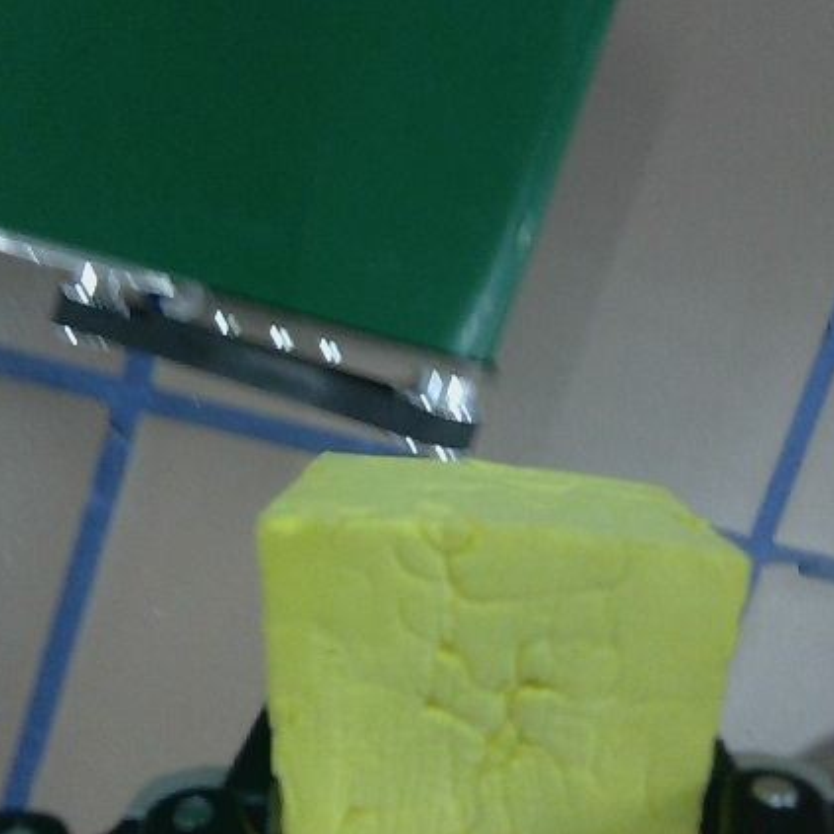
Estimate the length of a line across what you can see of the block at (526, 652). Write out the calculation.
Actual size ≈ 5.7 cm
Opposite edges: (269, 652), (732, 652)
Size in the image = 732 − 269 = 463 px
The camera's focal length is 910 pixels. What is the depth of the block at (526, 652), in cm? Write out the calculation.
Depth = focal length × actual size ÷ size in the image = 910 × 5.7 ÷ 463 = 11.2 cm
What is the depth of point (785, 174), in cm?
33.0
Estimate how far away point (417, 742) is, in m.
0.113
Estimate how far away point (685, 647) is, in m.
0.111
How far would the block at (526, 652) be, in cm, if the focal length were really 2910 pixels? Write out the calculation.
Depth = focal length × actual size ÷ size in the image = 2910 × 5.7 ÷ 463 = 35.8 cm
